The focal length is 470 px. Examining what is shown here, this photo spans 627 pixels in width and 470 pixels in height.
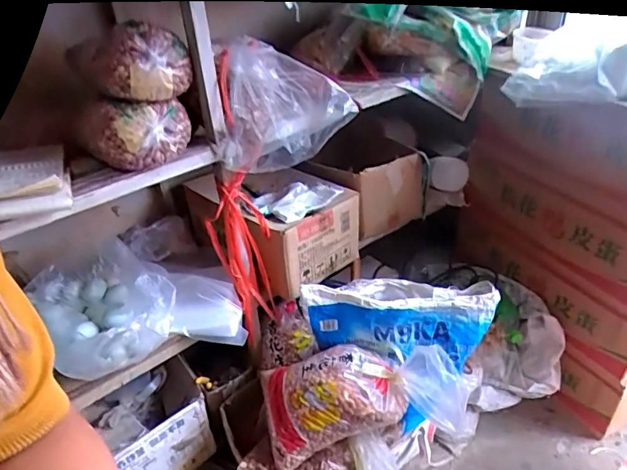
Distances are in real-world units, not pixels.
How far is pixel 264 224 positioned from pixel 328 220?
0.470ft

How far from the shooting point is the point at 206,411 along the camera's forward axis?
1.097 meters

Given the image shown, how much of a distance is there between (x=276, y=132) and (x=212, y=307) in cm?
37.7

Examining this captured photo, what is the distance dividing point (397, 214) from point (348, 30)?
49.0 centimetres

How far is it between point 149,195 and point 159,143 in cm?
47.0

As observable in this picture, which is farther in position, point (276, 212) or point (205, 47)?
point (276, 212)

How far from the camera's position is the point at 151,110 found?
28.98 inches

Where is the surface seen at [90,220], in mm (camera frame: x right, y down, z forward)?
(-534, -34, 1126)

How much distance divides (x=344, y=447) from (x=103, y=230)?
75.5 cm

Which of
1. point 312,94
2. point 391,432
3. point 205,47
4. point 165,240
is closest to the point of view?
point 205,47

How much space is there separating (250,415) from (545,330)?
78.3 centimetres

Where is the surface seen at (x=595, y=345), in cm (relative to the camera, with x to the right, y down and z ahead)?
(69.2, 27.0, 115.5)

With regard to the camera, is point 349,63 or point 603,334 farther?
point 349,63

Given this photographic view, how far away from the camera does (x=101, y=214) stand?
1.144 m

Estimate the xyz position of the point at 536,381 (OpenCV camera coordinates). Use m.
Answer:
(0.579, 0.381, 1.223)

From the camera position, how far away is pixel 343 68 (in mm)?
1286

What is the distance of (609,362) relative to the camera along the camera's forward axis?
113.7 centimetres

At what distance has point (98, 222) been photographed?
1.137 metres

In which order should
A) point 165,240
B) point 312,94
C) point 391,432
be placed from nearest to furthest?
point 312,94 → point 391,432 → point 165,240

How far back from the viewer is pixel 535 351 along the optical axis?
1234 millimetres

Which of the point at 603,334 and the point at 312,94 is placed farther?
the point at 603,334

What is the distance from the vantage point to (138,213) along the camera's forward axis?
48.05 inches

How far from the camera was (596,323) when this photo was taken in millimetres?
1124
